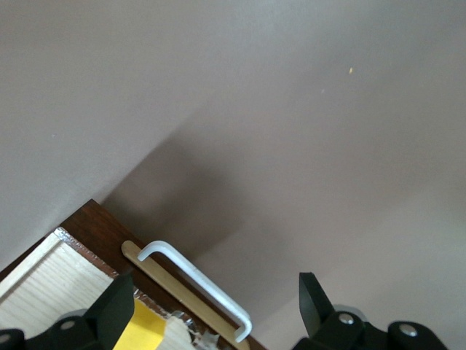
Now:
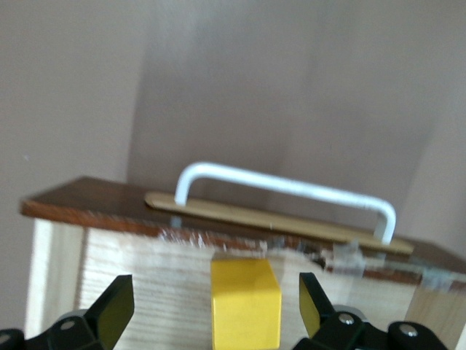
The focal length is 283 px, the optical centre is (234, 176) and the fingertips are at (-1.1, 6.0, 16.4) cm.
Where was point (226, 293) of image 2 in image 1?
[132, 323]
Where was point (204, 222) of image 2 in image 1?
[146, 282]
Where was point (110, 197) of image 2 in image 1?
[102, 234]
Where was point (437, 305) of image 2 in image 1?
out of view
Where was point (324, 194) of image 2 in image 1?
[220, 299]
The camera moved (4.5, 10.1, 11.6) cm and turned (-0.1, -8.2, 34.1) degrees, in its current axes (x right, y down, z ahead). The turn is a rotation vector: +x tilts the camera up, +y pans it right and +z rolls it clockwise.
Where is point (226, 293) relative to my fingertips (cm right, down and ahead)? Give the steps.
Match in image 1: (132, 323)
Lens distortion: small
With the camera's turn undone = (132, 323) rotated by (0.1, 8.2, -34.1) degrees = (270, 340)
Disparity in y = 340 − 293 = 47 px
Pixels from centre = 340 − 176 = 164 px
Depth = (focal length × move down − pixels from centre × move ahead) ÷ disparity = (283 × 10.1 − 164 × 11.6) ÷ 47 = (2858.3 − 1902.4) ÷ 47 = 955.9 ÷ 47 = 20.3 cm
Right of the camera = (x − centre x) × depth ÷ focal length = (226 − 234) × 20.3 ÷ 283 = -0.6 cm
Down from the camera = (y − centre y) × depth ÷ focal length = (293 − 176) × 20.3 ÷ 283 = 8.4 cm
Offset = (right, down, depth) − fingertips = (-0.6, 8.4, 20.3) − (-1.1, 6.0, 16.4) = (0.5, 2.4, 3.9) cm
Between the fingers? no
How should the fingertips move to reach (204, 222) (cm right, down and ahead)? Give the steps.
Match in image 1: (146, 282)
Lens distortion: small
With the camera's turn undone = (146, 282) rotated by (0.1, 8.2, -34.1) degrees = (259, 299)
Disparity in y = 299 − 222 = 77 px
Pixels from centre = 299 − 176 = 123 px
Depth = (focal length × move down − pixels from centre × move ahead) ÷ disparity = (283 × 10.1 − 123 × 11.6) ÷ 77 = (2858.3 − 1426.8) ÷ 77 = 1431.5 ÷ 77 = 18.6 cm
Right of the camera = (x − centre x) × depth ÷ focal length = (204 − 234) × 18.6 ÷ 283 = -2.0 cm
Down from the camera = (y − centre y) × depth ÷ focal length = (222 − 176) × 18.6 ÷ 283 = 3.0 cm
Offset = (right, down, depth) − fingertips = (-2.0, 3.0, 18.6) − (-1.1, 6.0, 16.4) = (-0.9, -3.0, 2.2) cm
Between the fingers? no
